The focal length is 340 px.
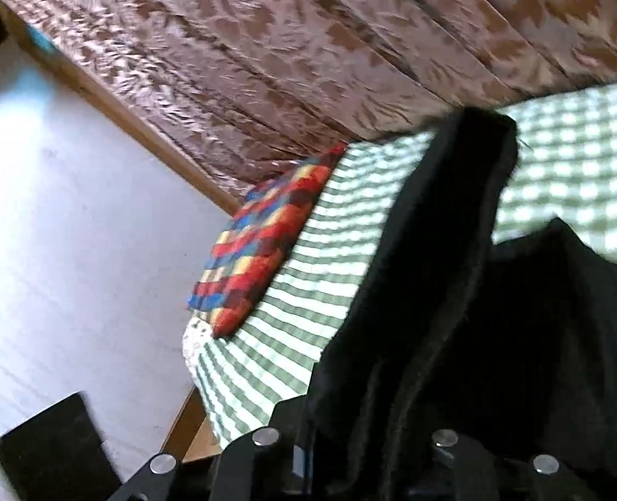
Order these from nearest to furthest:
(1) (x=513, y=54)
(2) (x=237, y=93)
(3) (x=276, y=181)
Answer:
(1) (x=513, y=54)
(2) (x=237, y=93)
(3) (x=276, y=181)

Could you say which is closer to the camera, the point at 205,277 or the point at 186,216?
the point at 205,277

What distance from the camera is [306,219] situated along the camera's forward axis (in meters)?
0.623

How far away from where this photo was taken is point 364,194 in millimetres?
539

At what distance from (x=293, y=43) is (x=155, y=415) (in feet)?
5.984

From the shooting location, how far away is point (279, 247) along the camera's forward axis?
59.8cm

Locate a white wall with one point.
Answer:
(50, 227)

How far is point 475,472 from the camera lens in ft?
0.176

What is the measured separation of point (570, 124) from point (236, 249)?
65.3 cm

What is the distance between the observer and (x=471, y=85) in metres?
0.379

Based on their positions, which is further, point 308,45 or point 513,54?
point 308,45

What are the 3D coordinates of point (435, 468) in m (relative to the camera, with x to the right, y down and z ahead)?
(0.029, 0.051, 0.063)

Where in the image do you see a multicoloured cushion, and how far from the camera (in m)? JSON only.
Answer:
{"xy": [262, 248], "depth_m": 0.602}

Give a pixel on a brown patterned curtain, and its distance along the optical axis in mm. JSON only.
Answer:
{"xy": [296, 35], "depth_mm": 427}

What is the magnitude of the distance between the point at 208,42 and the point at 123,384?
1.627 m

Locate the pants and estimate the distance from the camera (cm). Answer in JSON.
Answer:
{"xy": [597, 363], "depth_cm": 12.0}

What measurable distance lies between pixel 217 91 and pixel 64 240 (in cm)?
128.1

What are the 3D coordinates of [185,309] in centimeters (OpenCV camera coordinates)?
(-67.7, 30.3, 173.3)

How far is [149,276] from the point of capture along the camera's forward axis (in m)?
1.641

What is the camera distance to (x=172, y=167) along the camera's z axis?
172.9 centimetres

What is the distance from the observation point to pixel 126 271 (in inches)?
61.88
